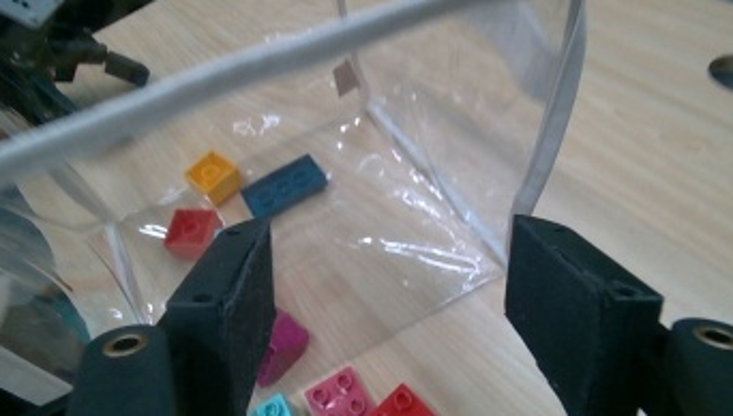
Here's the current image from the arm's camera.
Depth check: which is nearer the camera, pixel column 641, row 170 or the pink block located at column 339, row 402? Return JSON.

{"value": "pink block located at column 339, row 402"}

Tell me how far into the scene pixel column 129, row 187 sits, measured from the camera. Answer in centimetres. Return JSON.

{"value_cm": 39.3}

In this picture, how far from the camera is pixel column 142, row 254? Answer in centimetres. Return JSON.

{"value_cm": 35.2}

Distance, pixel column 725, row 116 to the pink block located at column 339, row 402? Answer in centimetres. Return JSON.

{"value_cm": 35.5}

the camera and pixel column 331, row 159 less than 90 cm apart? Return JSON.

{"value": true}

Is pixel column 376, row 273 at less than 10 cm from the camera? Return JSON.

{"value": false}

